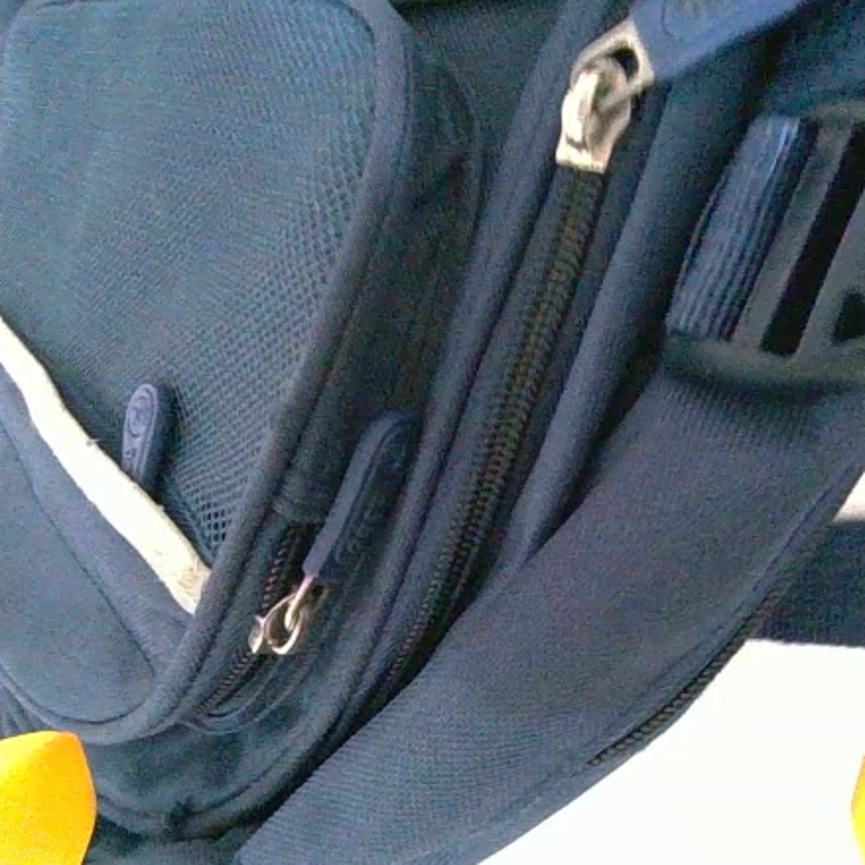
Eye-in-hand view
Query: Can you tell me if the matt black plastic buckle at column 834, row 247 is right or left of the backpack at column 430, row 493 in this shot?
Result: right
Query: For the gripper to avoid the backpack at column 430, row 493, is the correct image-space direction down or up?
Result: down
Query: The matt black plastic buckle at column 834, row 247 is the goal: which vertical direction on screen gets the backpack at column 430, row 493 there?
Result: up
